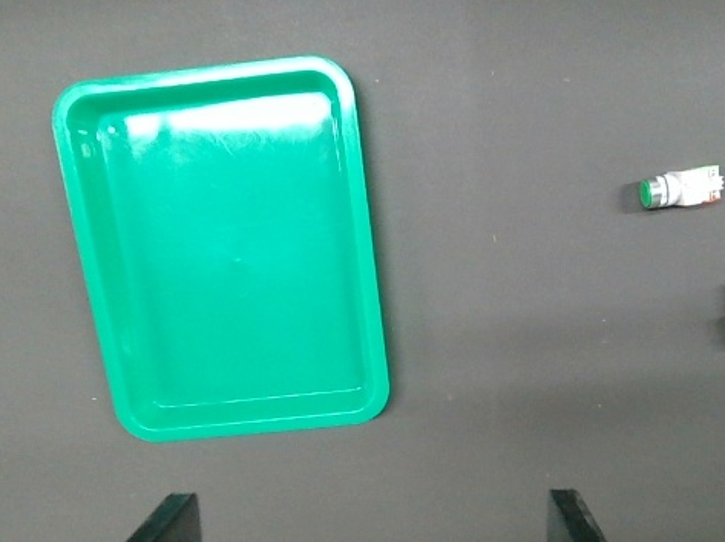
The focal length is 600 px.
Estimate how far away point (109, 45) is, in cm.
52.3
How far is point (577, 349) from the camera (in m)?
0.576
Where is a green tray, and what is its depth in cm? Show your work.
Pixel: (216, 178)
Edges: (199, 69), (242, 433)
Apparent size = √((242 − 199)² + (433 − 69)²) = 367 px
Actual size ≈ 33.0 cm
Depth = focal length × actual size / apparent size = 600 × 33.0 / 367 = 54.0 cm
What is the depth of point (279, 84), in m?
0.515
